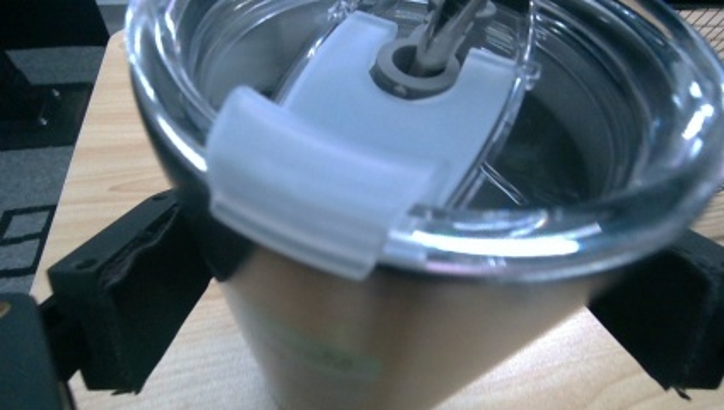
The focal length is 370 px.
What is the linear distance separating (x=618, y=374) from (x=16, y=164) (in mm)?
1348

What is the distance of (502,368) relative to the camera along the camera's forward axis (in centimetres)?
18.6

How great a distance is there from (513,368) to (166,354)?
17.1cm

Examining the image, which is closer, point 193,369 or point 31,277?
point 193,369

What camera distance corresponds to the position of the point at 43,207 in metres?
0.93

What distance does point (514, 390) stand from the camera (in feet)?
0.59

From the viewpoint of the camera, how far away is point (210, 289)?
0.650 feet

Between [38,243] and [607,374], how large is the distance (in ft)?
3.67

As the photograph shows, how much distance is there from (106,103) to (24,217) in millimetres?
897

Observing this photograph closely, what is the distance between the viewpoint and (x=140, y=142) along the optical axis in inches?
10.15

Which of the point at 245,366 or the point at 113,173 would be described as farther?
the point at 113,173

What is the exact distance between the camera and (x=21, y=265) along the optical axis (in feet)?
2.73

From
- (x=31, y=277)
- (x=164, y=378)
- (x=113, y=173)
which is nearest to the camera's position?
(x=164, y=378)

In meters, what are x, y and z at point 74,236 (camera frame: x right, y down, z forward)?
(-0.164, 0.018, 0.210)

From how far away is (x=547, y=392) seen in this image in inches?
7.12

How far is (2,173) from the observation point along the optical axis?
97.2 centimetres

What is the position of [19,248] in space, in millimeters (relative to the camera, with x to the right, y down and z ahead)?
(-796, 100, 855)
